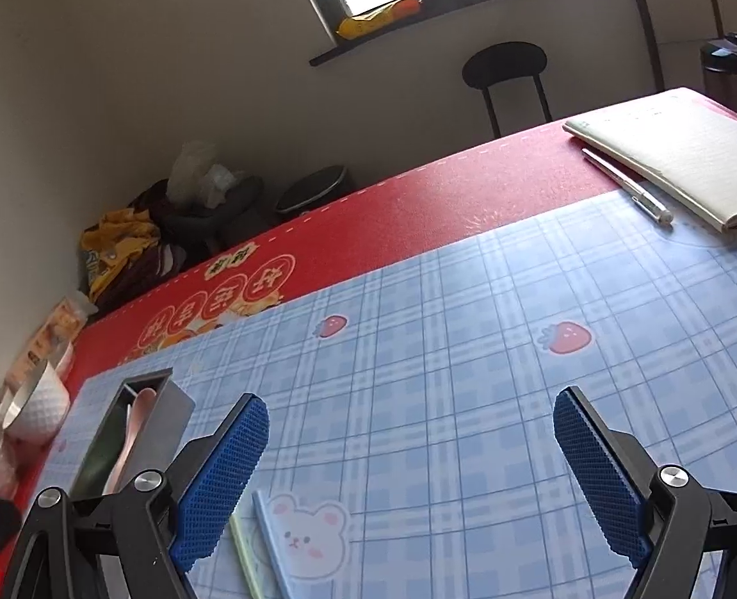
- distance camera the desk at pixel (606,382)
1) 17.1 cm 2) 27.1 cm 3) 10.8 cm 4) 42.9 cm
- 1)
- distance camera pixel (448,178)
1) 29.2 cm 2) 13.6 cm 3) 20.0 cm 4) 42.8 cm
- 4)
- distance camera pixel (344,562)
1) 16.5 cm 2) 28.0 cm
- 1)
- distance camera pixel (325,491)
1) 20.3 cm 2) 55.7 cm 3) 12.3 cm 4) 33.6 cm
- 1)
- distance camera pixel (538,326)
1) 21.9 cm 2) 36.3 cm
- 1)
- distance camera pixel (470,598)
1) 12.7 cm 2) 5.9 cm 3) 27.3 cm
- 1)
